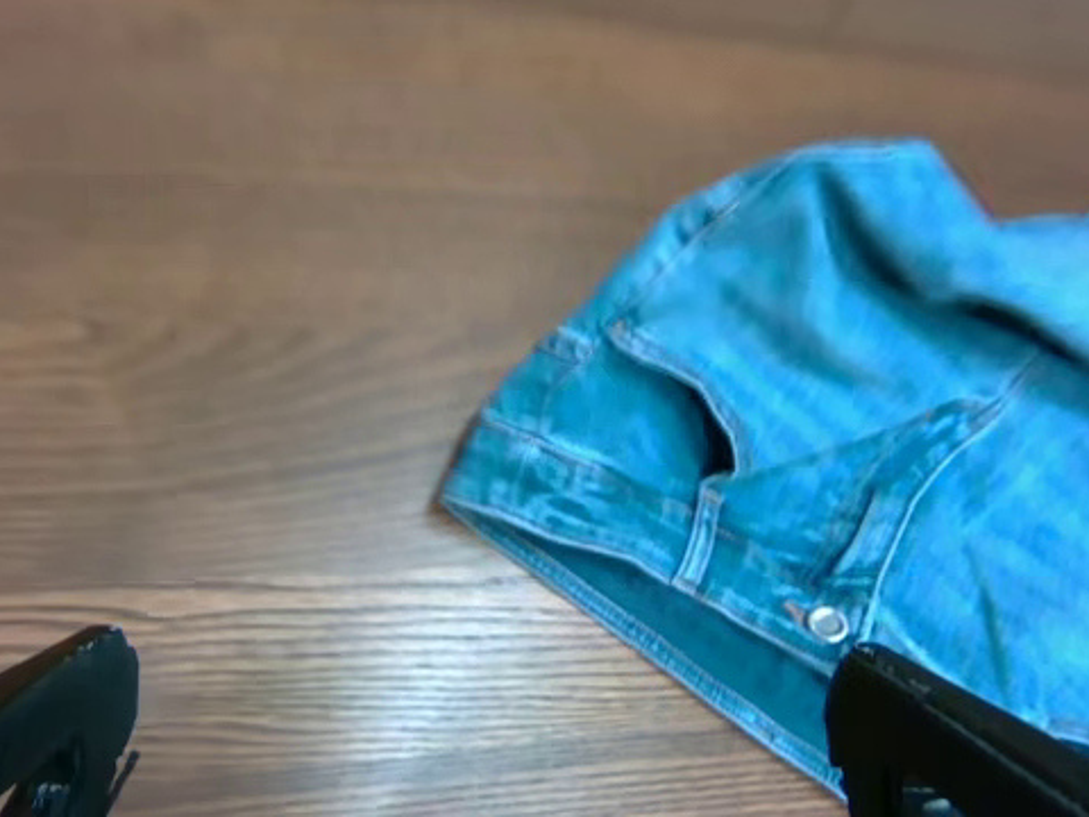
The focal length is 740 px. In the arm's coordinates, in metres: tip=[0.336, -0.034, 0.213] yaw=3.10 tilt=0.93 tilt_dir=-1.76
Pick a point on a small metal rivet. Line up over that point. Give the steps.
Small metal rivet: at (822, 618)
Where the gripper would land: (372, 739)
Error right in the picture ≈ 0.192 m
Error up in the picture ≈ 0.052 m
Picture right, in the arm's axes = (cos(yaw), sin(yaw)) = (cos(3.10), sin(3.10)) = (-0.999, 0.042)
Picture up, in the arm's axes = (-sin(yaw), cos(yaw)) = (-0.042, -0.999)
Move = error right * picture right + error up * picture up = 0.192 * (-0.999, 0.042) + 0.052 * (-0.042, -0.999) = (-0.194, -0.044) m
New position = tip + move = (0.336, -0.034) + (-0.194, -0.044) = (0.142, -0.078) m
Distance to move = sqrt((-0.194)^2 + (-0.044)^2) = 0.199 m
Already lined up (within 0.02 m)? 0.199 >= 0.02, so no
